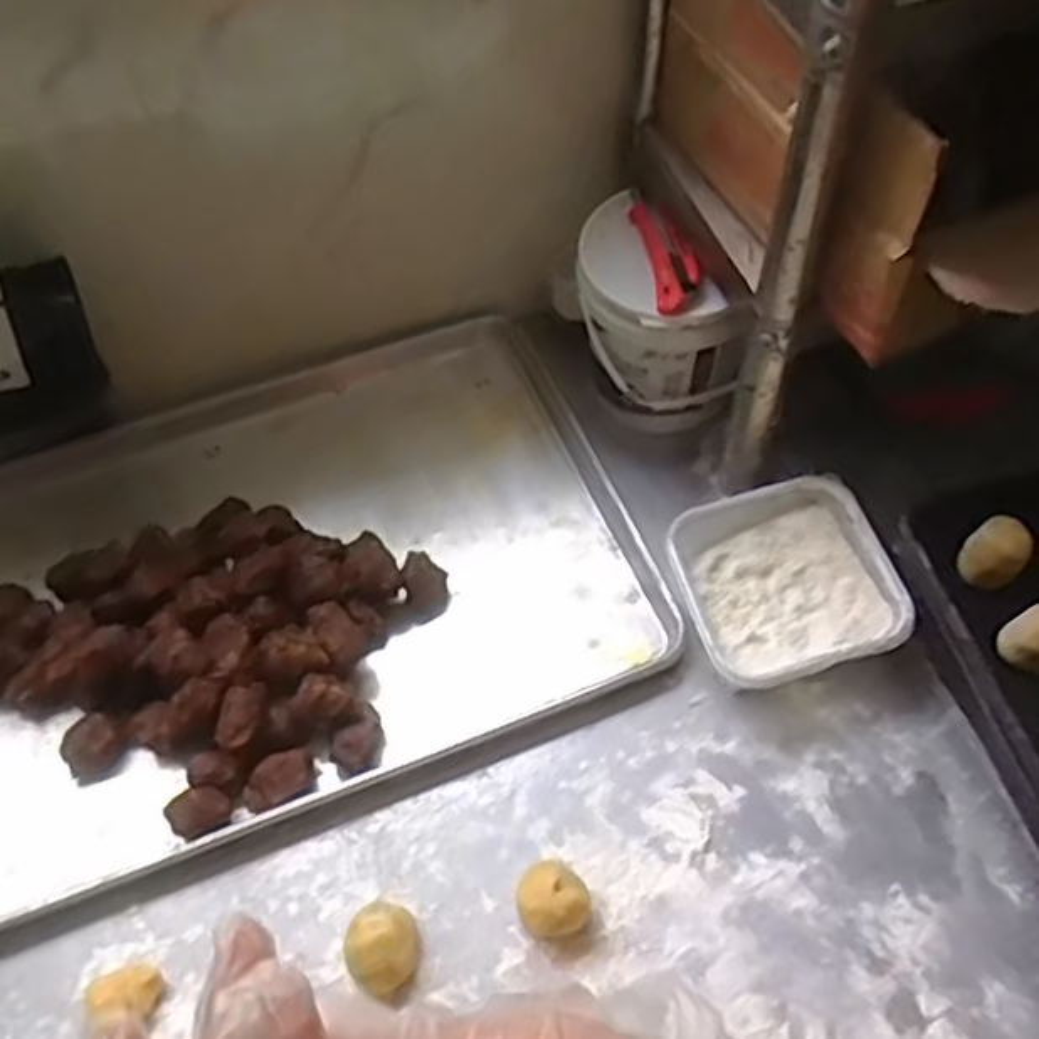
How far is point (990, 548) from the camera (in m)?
0.742
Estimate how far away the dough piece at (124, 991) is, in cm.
68.5
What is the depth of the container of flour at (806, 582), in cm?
82.1
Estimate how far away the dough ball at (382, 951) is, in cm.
68.9
